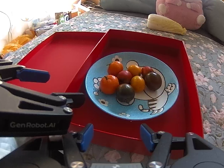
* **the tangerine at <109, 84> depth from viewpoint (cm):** 26.8
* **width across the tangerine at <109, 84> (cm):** 3.8
